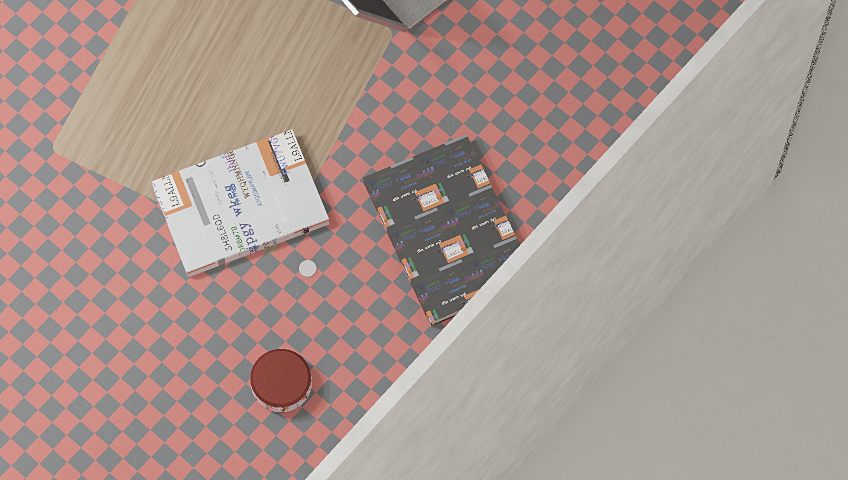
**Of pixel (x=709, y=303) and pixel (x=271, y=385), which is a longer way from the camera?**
Pixel (x=709, y=303).

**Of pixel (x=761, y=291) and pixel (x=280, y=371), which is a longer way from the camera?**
Pixel (x=761, y=291).

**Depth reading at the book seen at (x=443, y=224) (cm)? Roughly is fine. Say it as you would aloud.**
Four hundred twenty-five centimetres.

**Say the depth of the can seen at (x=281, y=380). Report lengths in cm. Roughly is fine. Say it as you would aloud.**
Four hundred sixteen centimetres.

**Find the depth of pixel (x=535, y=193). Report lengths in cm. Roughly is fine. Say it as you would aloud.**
Four hundred twenty-eight centimetres.

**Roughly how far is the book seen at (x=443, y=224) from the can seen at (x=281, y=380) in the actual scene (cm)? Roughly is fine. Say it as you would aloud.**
Thirty-three centimetres.

